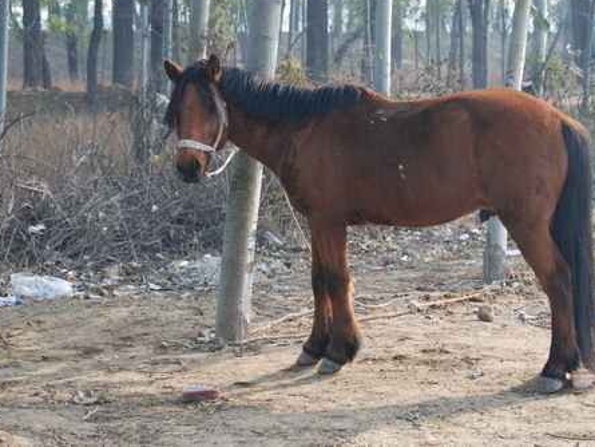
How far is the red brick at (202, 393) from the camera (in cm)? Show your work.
Opposite edges: (180, 395), (219, 392)
Physical size ≈ 21.6 cm
Size in pixels = √((219 − 180)² + (395 − 392)²) = 39 px
Focal length ≈ 990 px
Depth = focal length × physical size ÷ size in pixels = 990 × 21.6 ÷ 39 = 548.3 cm
